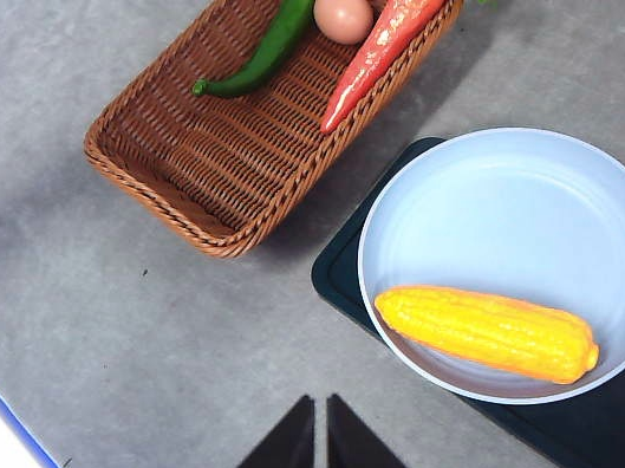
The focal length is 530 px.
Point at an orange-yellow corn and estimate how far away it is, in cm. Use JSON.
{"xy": [486, 333], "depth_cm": 32.6}
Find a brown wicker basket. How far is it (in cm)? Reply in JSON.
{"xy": [189, 153], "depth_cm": 47.9}
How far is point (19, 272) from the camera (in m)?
0.484
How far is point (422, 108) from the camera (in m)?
0.453
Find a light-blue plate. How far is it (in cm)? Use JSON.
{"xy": [497, 200], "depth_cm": 40.1}
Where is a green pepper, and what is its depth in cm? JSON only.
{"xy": [267, 53], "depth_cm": 46.6}
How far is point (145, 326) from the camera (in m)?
0.433
